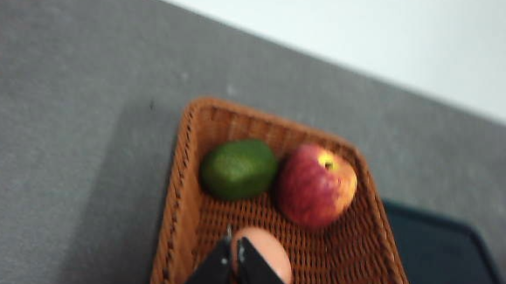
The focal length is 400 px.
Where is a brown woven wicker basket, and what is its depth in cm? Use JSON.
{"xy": [347, 262], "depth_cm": 35.8}
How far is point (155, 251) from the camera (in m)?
0.329
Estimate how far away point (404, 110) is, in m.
0.691
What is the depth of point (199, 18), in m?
0.663
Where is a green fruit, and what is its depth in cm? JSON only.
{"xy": [239, 170], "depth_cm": 34.4}
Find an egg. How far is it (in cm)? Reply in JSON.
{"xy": [272, 251], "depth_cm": 30.6}
